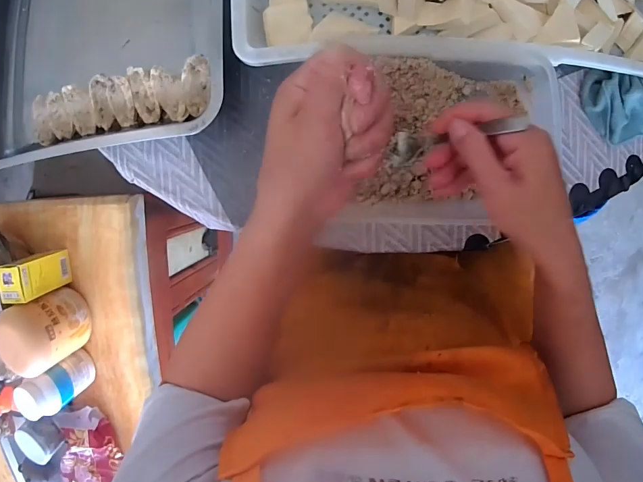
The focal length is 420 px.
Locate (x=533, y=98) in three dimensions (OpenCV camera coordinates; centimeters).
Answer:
(18.2, -12.6, 31.1)

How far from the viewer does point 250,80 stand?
0.382 metres

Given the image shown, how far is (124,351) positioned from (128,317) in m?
0.063

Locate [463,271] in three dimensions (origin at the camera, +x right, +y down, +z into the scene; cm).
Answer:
(15.0, 3.1, 42.2)

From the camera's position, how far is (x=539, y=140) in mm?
233

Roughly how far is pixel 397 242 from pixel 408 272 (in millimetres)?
45

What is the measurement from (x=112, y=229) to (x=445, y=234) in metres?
0.473

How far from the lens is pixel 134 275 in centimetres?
59.1

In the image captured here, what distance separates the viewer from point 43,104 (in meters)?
0.368

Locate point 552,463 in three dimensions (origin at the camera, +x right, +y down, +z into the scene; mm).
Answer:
(139, 131, 194)

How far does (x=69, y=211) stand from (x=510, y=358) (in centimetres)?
63.3

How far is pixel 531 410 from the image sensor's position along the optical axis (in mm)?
233

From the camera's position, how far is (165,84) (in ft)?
1.176

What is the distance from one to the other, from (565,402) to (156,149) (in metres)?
0.460

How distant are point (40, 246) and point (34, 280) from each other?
15.0 cm

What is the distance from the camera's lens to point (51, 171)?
119.3 cm

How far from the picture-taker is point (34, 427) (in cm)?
59.6

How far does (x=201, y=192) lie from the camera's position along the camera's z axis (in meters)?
0.409
